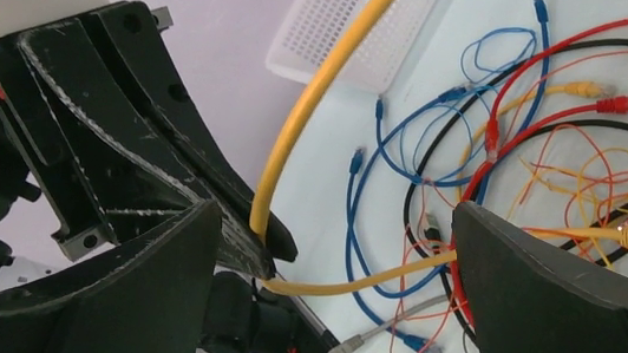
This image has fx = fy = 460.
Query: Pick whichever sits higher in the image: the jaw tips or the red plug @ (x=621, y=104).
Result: the red plug @ (x=621, y=104)
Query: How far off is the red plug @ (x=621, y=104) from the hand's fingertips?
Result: 343 mm
